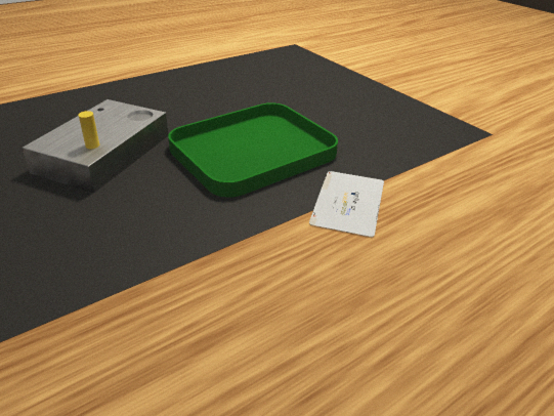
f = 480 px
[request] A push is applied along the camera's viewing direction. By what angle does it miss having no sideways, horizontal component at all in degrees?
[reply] 53°
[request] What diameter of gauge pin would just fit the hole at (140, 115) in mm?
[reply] 26 millimetres
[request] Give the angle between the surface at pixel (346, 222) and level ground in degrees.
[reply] 0°
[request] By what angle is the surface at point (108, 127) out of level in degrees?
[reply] 0°
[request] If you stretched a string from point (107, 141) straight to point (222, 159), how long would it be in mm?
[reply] 110 millimetres
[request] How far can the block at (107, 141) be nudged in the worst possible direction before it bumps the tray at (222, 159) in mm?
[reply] 14 millimetres
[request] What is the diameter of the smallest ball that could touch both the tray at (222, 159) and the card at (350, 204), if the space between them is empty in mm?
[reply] 14 millimetres
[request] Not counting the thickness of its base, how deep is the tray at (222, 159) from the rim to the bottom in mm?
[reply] 14 millimetres
